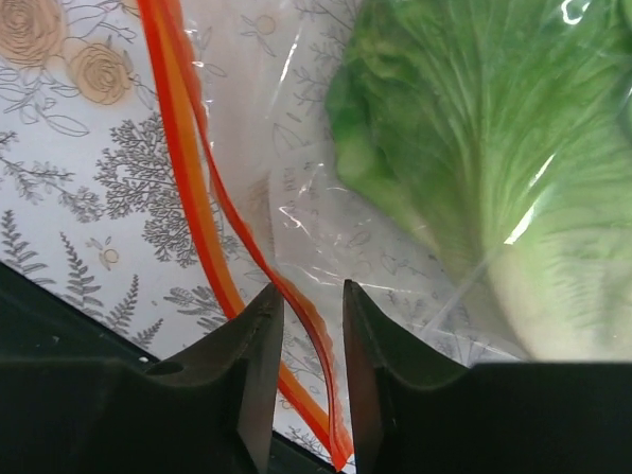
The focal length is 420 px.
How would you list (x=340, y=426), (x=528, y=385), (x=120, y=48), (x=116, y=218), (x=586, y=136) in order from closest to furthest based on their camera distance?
1. (x=528, y=385)
2. (x=586, y=136)
3. (x=120, y=48)
4. (x=116, y=218)
5. (x=340, y=426)

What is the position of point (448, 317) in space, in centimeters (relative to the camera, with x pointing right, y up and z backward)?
(7.1, -4.4, -22.5)

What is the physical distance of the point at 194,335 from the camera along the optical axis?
0.755 ft

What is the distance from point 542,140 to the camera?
116 mm

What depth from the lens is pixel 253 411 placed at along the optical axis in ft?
0.261

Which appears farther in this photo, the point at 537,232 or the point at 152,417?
the point at 537,232

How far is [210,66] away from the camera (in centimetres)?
19.4

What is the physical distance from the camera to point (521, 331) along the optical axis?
142 millimetres

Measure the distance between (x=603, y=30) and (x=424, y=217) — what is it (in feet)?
0.257

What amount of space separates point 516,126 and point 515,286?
0.051m

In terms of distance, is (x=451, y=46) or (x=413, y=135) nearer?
(x=451, y=46)

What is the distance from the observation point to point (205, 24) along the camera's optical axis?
18.9cm

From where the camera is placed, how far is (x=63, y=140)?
20.4cm

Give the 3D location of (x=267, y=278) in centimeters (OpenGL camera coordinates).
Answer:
(-2.5, -2.2, -22.1)

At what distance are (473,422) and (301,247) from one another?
0.599 ft

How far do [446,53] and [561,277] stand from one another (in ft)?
0.260

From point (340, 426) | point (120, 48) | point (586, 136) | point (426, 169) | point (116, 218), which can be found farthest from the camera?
point (340, 426)

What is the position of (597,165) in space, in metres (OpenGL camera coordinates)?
(0.078, 0.020, -0.115)

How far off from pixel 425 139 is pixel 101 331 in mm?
201

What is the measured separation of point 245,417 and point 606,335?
134 millimetres

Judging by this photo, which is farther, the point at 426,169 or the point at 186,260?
the point at 186,260

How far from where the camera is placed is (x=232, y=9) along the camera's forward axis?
0.187 m

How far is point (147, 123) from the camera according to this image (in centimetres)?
20.1
